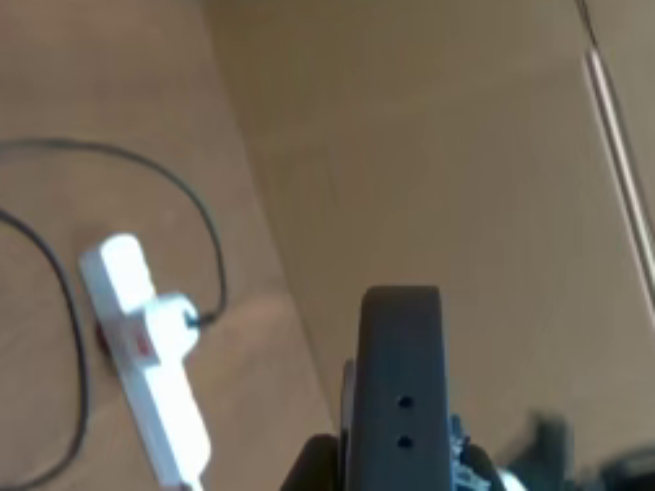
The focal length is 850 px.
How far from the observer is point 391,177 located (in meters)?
1.026

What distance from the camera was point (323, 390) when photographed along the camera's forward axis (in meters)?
1.113

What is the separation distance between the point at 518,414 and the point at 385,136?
379 millimetres

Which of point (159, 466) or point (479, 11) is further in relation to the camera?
point (479, 11)

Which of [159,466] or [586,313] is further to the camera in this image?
[586,313]

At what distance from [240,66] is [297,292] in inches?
11.53

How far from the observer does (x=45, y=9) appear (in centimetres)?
74.2

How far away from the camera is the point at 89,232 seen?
72.3cm

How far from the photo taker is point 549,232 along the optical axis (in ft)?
3.231

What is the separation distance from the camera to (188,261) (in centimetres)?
87.0

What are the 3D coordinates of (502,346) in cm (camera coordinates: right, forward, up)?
(21.6, 102.9, -12.3)

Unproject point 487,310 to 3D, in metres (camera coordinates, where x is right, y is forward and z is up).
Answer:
(0.196, 1.025, -0.078)

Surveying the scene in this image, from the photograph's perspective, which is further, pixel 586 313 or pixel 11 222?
pixel 586 313

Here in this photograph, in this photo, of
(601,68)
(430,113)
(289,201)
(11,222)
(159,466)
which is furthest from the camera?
(289,201)

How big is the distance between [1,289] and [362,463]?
59.1cm

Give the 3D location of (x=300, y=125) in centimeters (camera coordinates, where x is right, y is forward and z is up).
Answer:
(-3.1, 104.6, 14.9)

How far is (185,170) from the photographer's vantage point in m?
0.912

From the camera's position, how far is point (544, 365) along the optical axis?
1018mm

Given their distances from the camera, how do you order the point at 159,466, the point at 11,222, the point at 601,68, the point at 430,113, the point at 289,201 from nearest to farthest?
the point at 11,222, the point at 159,466, the point at 601,68, the point at 430,113, the point at 289,201

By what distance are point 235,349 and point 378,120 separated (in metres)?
0.320

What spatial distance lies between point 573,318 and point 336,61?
42.0cm

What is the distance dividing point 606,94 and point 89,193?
1.877 feet

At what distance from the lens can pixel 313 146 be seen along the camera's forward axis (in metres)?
1.047
